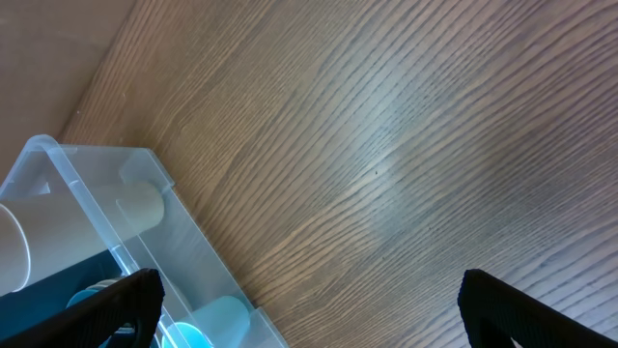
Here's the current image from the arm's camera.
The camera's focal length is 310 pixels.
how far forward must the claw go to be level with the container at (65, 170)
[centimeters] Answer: That'd be 21.1 centimeters.
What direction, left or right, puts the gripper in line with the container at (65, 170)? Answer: Left, no doubt.
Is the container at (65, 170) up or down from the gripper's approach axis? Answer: Go down.
